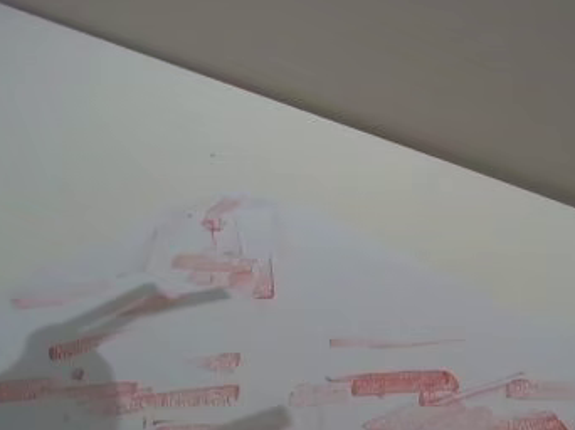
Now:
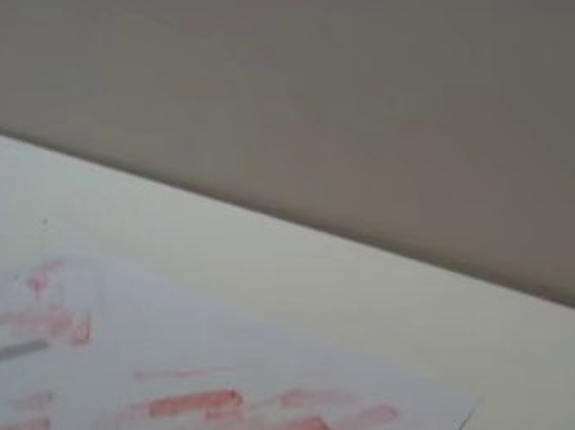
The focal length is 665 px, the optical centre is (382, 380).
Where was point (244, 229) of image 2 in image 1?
[434, 180]
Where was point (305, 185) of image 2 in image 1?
[511, 134]
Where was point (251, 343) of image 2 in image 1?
[460, 315]
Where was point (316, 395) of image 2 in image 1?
[547, 387]
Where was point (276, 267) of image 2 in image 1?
[477, 228]
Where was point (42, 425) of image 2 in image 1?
[232, 392]
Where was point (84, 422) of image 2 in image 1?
[279, 393]
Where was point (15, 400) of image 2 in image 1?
[199, 358]
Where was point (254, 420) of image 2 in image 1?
[477, 412]
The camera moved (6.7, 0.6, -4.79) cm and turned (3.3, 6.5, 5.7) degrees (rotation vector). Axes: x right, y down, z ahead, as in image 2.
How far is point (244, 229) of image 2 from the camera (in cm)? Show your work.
In image 1: (434, 180)
Lens distortion: small
Without the rotation = (434, 180) rotated by (-3.3, -6.5, -5.7) degrees = (340, 221)
Parallax in x = 340 - 244 = 96 px
Pixels from centre = 340 - 382 = -42 px
Depth = (focal length * move right - pixels from centre * move ahead) / parallax = (665 * 6.7 - (-42) * (-4.79)) / 96 = (4455.5 - 201.18) / 96 = 4254.32 / 96 = 44.3 cm
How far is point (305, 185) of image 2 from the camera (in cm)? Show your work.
In image 1: (511, 134)
Lens distortion: small
Without the rotation = (511, 134) rotated by (-3.3, -6.5, -5.7) degrees = (410, 172)
Parallax in x = 410 - 305 = 105 px
Pixels from centre = 410 - 382 = 28 px
Depth = (focal length * move right - pixels from centre * move ahead) / parallax = (665 * 6.7 - 28 * (-4.79)) / 105 = (4455.5 - (-134.12)) / 105 = 4589.62 / 105 = 43.7 cm
